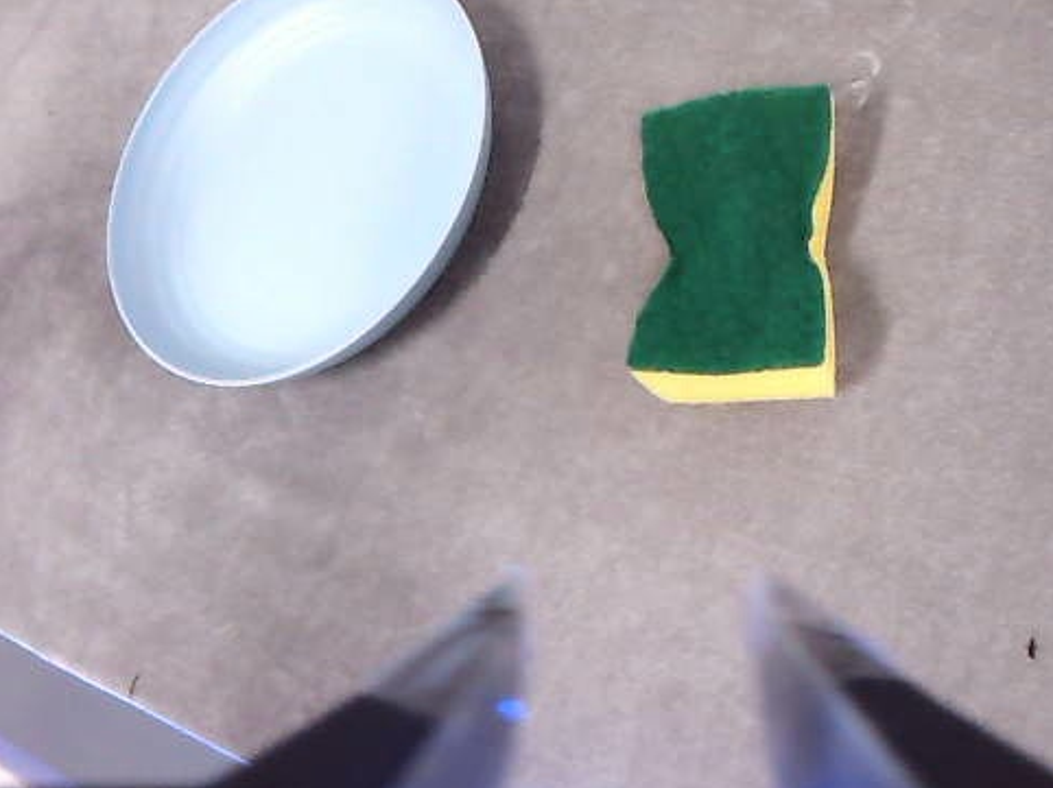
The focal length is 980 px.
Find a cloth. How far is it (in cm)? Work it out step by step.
Position in the image: (739, 243)
Endpoints: (730, 93), (733, 401)
Size in the image = sqrt((733 - 730)^2 + (401 - 93)^2) = 308 px
True size: about 10.4 cm
Depth = focal length * true size / size in the image = 980 * 10.4 / 308 = 33.1 cm
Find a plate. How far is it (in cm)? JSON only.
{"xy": [302, 162], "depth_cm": 44.3}
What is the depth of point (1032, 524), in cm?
29.6
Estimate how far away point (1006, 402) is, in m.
0.308
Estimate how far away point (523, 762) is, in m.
0.340
